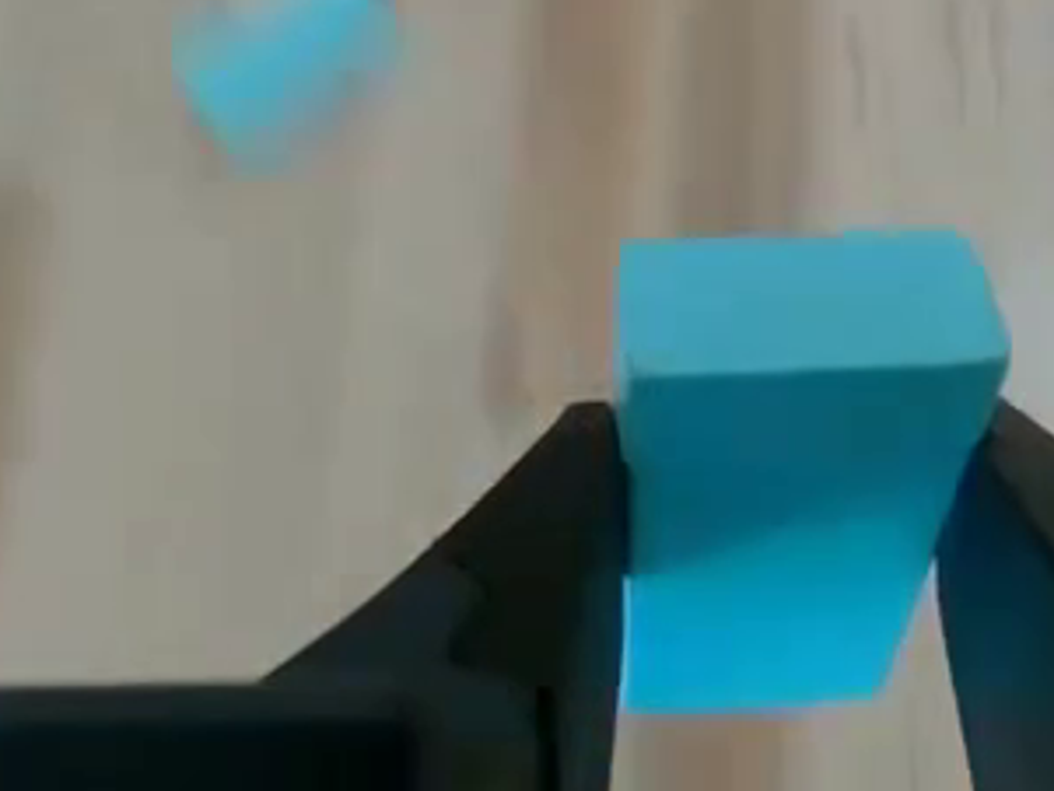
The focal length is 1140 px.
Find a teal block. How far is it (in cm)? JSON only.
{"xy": [810, 351], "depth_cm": 8.3}
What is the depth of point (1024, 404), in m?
0.27
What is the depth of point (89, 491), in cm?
30.2
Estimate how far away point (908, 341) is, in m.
0.08
